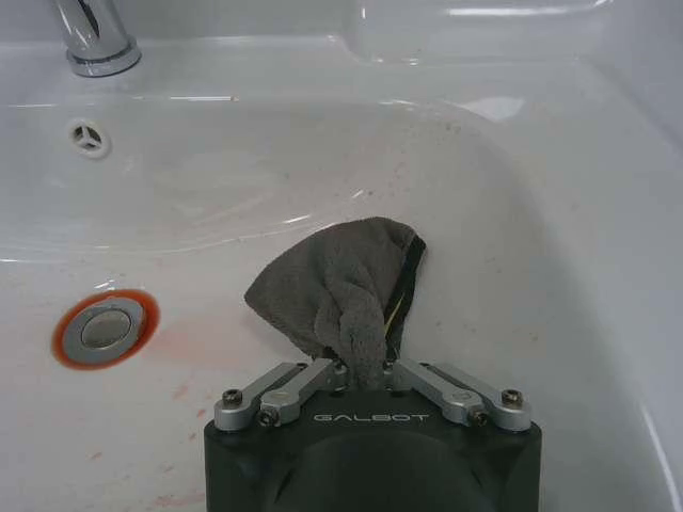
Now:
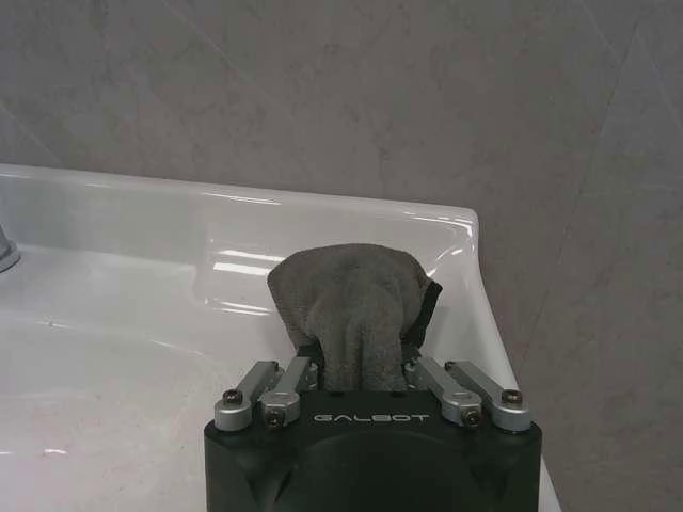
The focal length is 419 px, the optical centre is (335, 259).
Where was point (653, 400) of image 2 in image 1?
out of view
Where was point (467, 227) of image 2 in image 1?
out of view
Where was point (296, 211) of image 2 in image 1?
out of view
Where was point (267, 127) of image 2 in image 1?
out of view
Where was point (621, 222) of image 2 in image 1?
out of view
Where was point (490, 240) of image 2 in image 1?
out of view
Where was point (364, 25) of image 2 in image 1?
out of view
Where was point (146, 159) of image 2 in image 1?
out of view
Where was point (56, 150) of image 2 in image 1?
out of view
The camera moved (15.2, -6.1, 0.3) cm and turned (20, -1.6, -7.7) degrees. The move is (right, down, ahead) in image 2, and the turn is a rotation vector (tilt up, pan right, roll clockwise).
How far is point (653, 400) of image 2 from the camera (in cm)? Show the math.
In image 1: out of view, so can't triangulate
Depth by eye ~ 41.6 cm
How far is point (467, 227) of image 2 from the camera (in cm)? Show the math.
In image 1: out of view, so can't triangulate
Depth by eye ~ 32.2 cm
